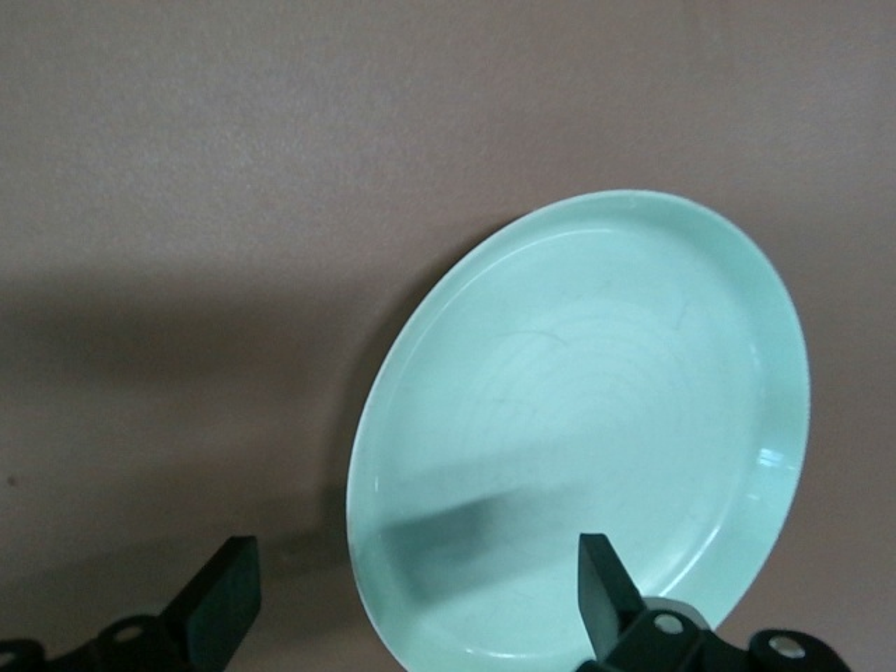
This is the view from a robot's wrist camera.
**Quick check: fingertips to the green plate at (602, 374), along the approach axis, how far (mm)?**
About 35 mm along the axis.

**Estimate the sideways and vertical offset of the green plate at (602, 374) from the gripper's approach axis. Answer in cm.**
Shift 6.4 cm right and 4.8 cm up.

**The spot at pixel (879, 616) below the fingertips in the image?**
Yes.

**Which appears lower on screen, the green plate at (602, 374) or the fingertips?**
The fingertips are lower in the image.

